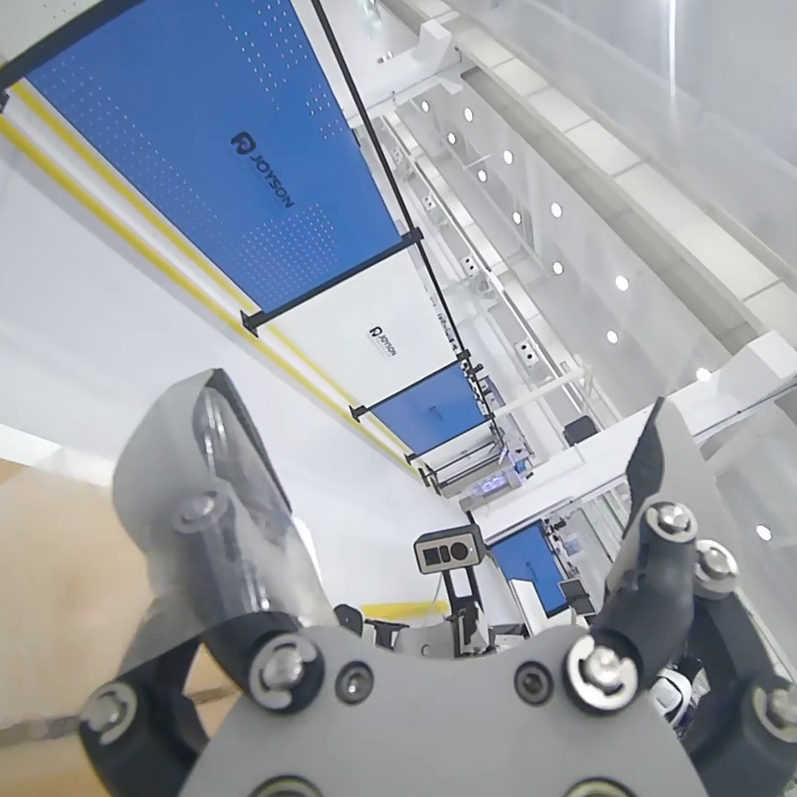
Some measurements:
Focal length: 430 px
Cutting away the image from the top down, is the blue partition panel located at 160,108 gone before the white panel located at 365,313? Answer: yes
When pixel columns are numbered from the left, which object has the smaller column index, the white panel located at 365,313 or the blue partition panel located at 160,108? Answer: the blue partition panel
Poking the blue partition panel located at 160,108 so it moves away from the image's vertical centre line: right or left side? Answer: right
